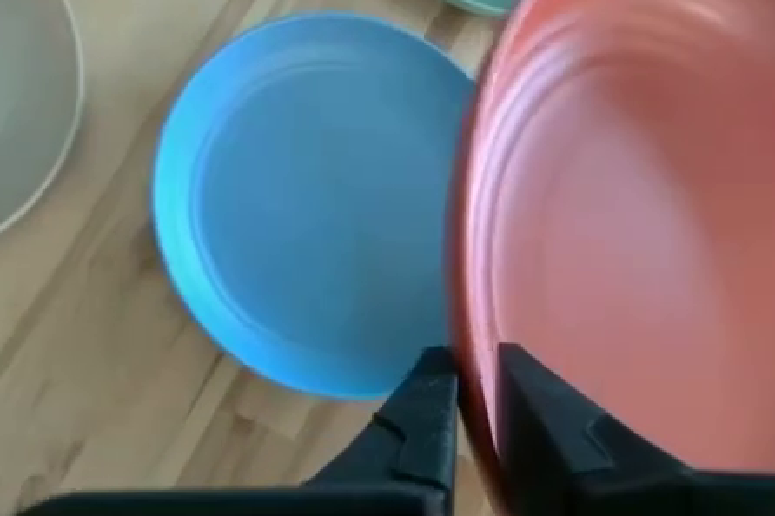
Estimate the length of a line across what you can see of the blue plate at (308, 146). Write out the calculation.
True size ≈ 18.8 cm
Edge pixels: (288, 386), (324, 15)
Size in pixels = √((324 - 288)² + (386 - 15)²) = 373 px
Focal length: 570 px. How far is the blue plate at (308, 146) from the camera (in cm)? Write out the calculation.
Depth = focal length · true size / size in pixels = 570 · 18.8 / 373 = 28.7 cm
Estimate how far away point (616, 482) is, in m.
0.059
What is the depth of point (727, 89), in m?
0.178
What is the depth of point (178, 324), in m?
0.276
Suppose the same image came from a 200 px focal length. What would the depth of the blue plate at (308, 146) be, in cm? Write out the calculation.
Depth = focal length · true size / size in pixels = 200 · 18.8 / 373 = 10.1 cm
